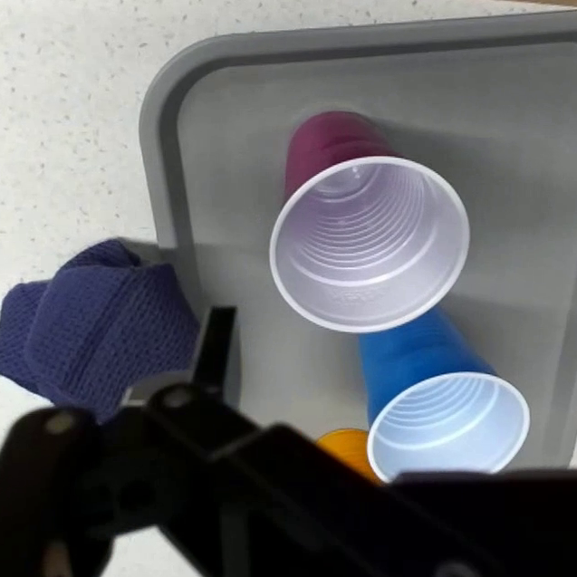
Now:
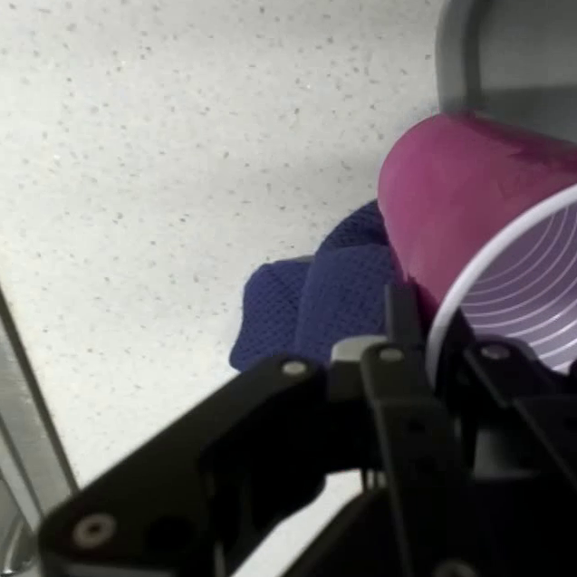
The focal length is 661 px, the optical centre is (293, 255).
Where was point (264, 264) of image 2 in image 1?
[18, 284]
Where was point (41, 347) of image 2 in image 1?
out of view
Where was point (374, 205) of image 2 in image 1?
[103, 244]
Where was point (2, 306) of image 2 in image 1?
out of view
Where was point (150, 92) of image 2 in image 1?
out of view
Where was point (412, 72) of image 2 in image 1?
[130, 148]
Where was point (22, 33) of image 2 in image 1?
out of view
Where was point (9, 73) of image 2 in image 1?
out of view
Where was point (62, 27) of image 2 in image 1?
out of view
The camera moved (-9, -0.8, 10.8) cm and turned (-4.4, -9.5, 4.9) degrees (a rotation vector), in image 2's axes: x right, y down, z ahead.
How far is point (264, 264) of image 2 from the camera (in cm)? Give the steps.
In image 1: (18, 284)
Lens distortion: small
Without the rotation = (18, 284) rotated by (4.4, 9.5, -4.9) degrees = (141, 251)
Disparity in x = 141 − 264 = -123 px
Pixels from centre = 141 − 293 = -152 px
Depth = (focal length × move right − pixels from centre × move ahead) / disparity = (661 × (-9) − (-152) × 10.8) / (-123) = (-5949 − (-1641.6)) / (-123) = -4307.4 / (-123) = 35.0 cm
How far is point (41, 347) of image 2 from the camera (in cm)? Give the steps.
In image 1: out of view, so can't triangulate
Depth ≈ 38.3 cm
